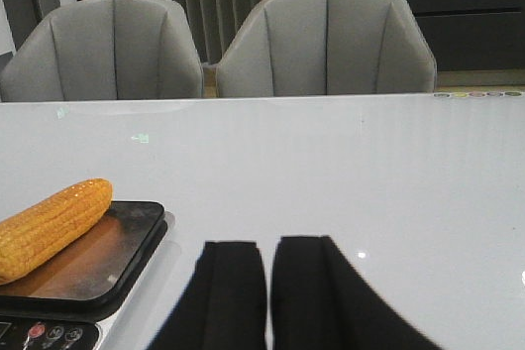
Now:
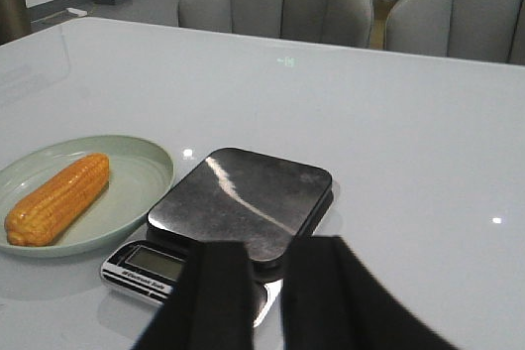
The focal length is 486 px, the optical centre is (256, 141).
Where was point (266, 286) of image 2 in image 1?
[97, 324]
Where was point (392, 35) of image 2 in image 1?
[223, 85]
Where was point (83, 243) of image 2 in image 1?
out of view
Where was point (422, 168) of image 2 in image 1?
[255, 188]
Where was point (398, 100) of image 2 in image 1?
[230, 136]
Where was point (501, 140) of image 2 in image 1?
[320, 154]
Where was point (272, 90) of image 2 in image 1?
[106, 146]
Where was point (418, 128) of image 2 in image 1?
[249, 156]
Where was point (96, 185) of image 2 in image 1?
out of view
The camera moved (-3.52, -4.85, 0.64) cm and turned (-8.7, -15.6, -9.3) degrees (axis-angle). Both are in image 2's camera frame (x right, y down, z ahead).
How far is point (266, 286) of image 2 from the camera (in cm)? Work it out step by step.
Match in image 1: (97, 324)
Lens distortion: small
Without the rotation = (97, 324) rotated by (8.7, 15.6, 9.3) degrees = (219, 221)
Shift in y = 221 - 286 = -65 px
Pixels from centre = 221 - 141 = 80 px
Depth = (focal length · move down - pixels from centre · move ahead) / shift = (486 · (-4.85) - 80 · 0.64) / (-65) = (-2357.1 - 51.2) / (-65) = -2408.3 / (-65) = 37.1 cm
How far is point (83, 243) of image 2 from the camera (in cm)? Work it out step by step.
Match in image 1: out of view, so can't triangulate
Estimated depth ≈ 41.9 cm
